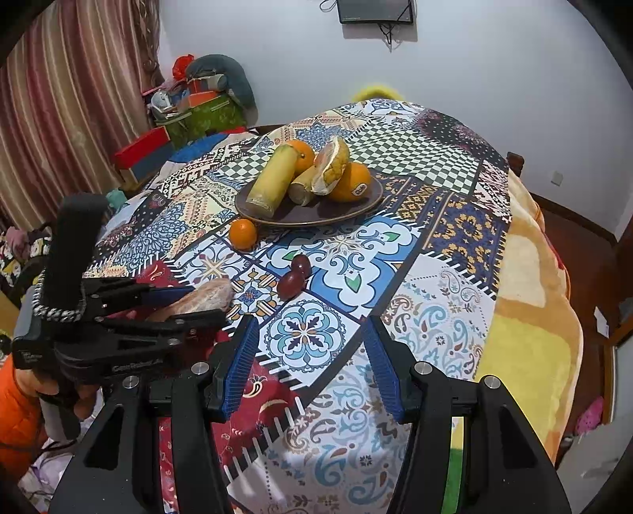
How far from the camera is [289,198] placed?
31.8 cm

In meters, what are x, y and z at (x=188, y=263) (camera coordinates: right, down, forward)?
(-0.139, 0.001, 0.256)

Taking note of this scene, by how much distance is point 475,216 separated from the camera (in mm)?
255

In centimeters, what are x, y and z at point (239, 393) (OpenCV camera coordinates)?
(-2.6, 4.9, 8.0)

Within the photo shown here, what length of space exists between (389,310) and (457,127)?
0.552m

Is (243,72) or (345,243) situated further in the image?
(243,72)

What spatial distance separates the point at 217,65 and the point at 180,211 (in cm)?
155.5

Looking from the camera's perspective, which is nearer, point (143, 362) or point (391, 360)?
point (391, 360)

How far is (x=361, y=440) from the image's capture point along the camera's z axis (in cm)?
11.9

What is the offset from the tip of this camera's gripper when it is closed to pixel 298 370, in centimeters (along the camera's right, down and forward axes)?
(-0.9, 3.9, 3.1)

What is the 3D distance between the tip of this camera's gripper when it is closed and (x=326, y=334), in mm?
55

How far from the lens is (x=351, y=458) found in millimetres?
111

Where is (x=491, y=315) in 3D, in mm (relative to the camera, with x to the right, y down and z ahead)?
(170, 50, 178)

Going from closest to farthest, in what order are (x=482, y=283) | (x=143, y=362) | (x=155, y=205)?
(x=143, y=362) < (x=482, y=283) < (x=155, y=205)

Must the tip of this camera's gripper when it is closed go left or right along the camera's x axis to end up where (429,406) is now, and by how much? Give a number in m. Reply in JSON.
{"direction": "right", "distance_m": 0.034}

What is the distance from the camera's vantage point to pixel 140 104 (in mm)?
1202

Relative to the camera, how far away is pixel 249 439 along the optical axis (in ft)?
0.396

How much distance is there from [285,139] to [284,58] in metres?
1.200

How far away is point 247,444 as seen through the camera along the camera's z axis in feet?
0.387

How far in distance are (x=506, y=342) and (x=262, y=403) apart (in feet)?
0.689

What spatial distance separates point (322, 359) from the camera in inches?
6.52

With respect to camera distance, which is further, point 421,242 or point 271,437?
point 421,242

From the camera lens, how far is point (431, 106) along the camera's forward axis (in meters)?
1.048

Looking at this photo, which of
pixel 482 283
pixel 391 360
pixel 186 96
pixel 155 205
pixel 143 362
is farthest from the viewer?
pixel 186 96

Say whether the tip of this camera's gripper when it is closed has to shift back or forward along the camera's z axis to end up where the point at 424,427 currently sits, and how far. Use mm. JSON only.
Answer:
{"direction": "back", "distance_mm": 80}

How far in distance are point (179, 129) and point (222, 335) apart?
170.7 centimetres

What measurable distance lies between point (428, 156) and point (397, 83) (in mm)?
1066
